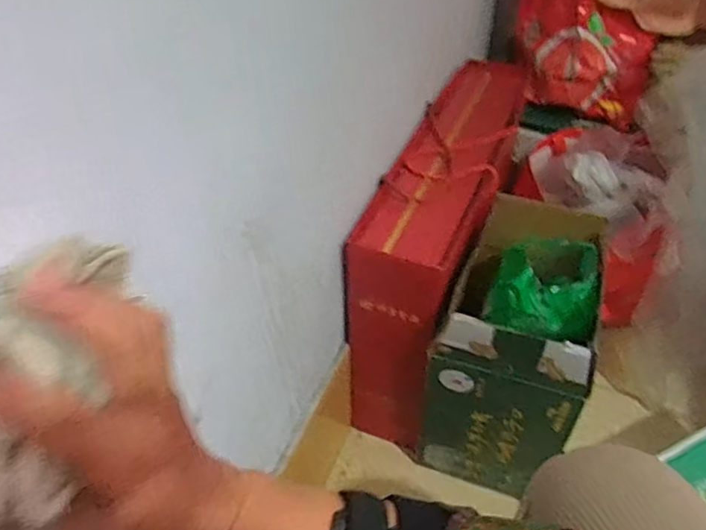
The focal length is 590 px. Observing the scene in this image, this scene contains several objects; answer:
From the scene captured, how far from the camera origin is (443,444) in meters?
0.775

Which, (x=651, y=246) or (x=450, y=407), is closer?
(x=450, y=407)

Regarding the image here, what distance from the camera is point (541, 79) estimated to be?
3.475 ft

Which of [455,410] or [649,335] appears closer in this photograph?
[455,410]

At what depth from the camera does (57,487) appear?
243 millimetres

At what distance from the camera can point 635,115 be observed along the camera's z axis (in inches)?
38.06

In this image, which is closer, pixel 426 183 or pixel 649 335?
pixel 426 183

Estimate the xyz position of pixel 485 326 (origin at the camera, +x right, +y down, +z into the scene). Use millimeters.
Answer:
(136, 63, 595)

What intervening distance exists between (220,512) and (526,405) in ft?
1.493

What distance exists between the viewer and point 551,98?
1.067 meters

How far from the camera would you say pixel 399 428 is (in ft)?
2.760

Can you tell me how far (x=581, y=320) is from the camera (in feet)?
2.105

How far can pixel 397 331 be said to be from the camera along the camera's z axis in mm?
689

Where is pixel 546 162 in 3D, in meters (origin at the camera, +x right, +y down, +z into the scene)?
(0.296, -0.156, 0.878)

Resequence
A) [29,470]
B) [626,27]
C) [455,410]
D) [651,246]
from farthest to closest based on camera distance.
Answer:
[626,27] → [651,246] → [455,410] → [29,470]

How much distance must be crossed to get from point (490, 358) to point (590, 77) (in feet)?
2.028

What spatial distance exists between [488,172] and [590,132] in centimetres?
31.1

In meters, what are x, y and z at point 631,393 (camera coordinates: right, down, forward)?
(0.450, 0.208, 0.935)

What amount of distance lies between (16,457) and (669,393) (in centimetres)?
92.4

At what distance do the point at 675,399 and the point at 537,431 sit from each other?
0.359 metres

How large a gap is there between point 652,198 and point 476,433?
40.8 cm

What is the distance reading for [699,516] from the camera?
0.362 meters

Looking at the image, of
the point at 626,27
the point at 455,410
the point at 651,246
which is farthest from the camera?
the point at 626,27
